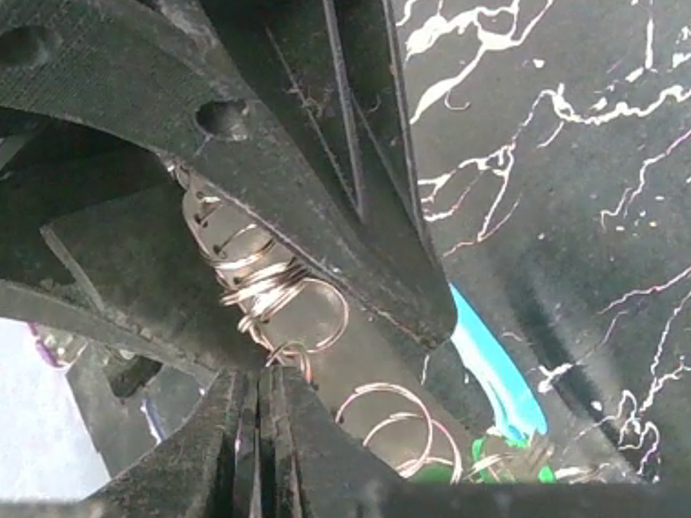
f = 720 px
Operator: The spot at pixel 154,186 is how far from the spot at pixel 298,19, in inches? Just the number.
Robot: 2.3
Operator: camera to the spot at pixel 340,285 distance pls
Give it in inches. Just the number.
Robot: 5.6
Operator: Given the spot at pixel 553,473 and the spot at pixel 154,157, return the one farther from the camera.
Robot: spot at pixel 553,473
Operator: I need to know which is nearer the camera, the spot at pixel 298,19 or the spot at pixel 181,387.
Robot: spot at pixel 298,19
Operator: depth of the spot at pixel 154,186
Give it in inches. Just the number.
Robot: 6.9
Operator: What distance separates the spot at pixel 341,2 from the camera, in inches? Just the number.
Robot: 6.1
